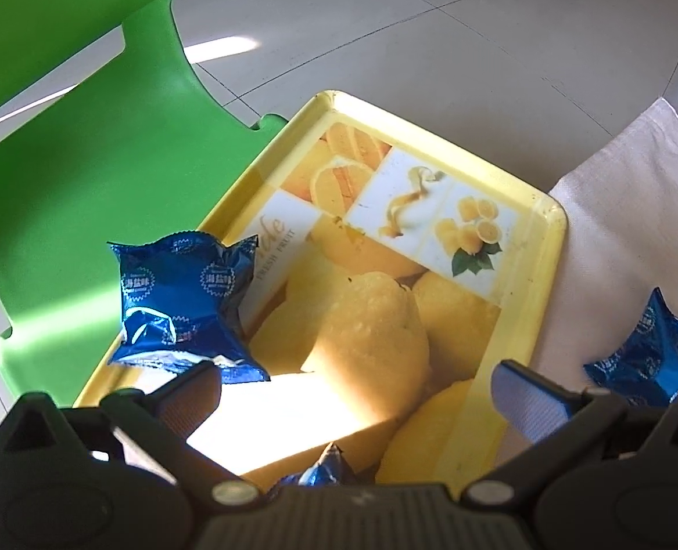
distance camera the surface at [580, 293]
Roughly 299 mm.
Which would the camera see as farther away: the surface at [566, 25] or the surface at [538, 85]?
Probably the surface at [566, 25].
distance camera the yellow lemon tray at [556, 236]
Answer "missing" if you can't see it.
Somewhere near 299 mm.
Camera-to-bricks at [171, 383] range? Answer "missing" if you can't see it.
missing
